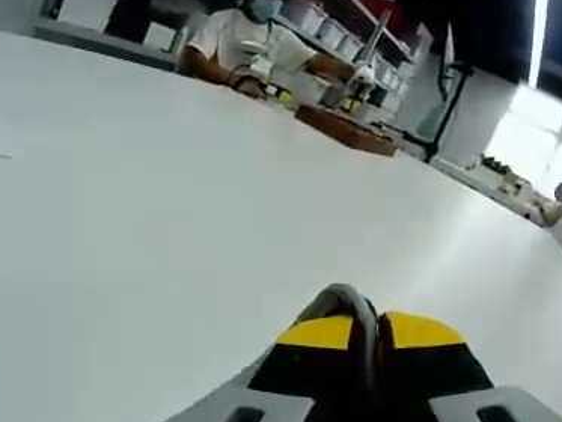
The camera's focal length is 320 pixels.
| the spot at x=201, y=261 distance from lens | 7.3 in |
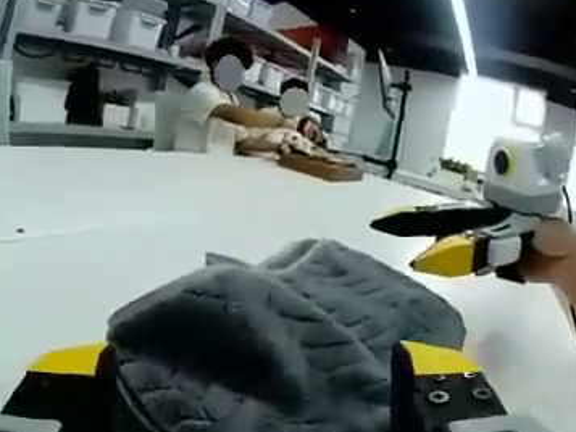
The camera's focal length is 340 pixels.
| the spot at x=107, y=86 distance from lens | 94.2 in |
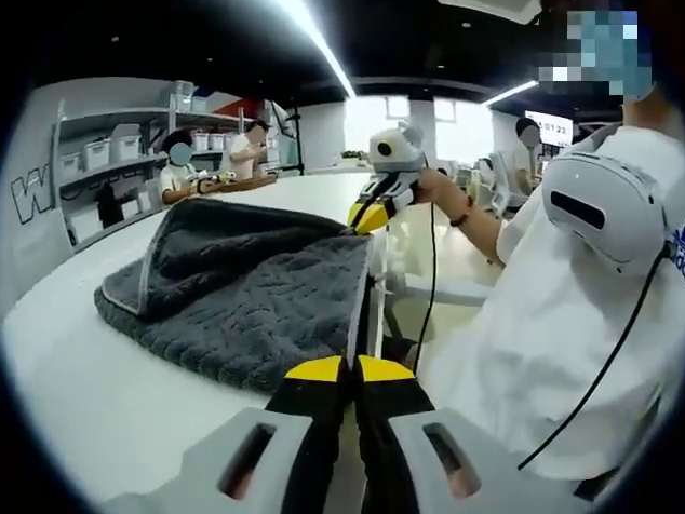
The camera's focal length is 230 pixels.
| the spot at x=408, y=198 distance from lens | 12.5 in |
